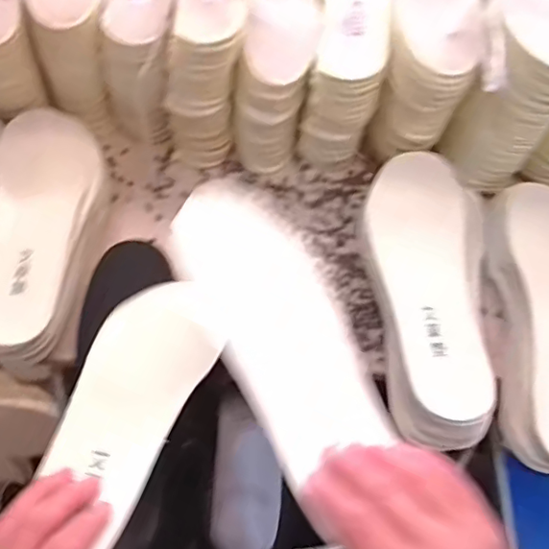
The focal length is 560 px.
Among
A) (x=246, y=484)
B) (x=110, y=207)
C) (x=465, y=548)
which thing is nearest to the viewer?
(x=465, y=548)

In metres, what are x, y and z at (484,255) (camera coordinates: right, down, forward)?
(0.197, -0.017, 0.558)

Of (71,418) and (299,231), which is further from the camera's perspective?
(299,231)

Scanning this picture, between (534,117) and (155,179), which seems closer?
(534,117)

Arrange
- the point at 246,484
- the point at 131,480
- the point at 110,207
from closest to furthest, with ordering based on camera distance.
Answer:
1. the point at 131,480
2. the point at 246,484
3. the point at 110,207

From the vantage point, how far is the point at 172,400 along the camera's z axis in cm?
37.5

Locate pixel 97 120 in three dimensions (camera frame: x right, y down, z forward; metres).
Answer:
(-0.190, -0.164, 0.590)

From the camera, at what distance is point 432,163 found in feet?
1.82

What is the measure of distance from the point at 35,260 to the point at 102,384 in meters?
0.14

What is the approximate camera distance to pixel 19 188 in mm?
496

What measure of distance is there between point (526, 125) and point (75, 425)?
1.472ft

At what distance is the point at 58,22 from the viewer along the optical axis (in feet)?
1.60

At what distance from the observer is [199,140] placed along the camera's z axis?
1.923 feet

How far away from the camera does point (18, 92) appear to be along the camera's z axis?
1.781 ft

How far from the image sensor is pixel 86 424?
1.192 feet

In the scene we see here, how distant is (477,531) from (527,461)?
0.771ft

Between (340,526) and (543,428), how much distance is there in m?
0.26

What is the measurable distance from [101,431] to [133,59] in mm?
333

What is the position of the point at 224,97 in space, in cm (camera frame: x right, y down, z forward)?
(-5.0, -16.9, 54.3)

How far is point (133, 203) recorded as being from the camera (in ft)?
1.88

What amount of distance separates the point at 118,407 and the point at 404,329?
0.777ft

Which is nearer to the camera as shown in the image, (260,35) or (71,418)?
(71,418)

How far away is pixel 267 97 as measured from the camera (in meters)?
0.52
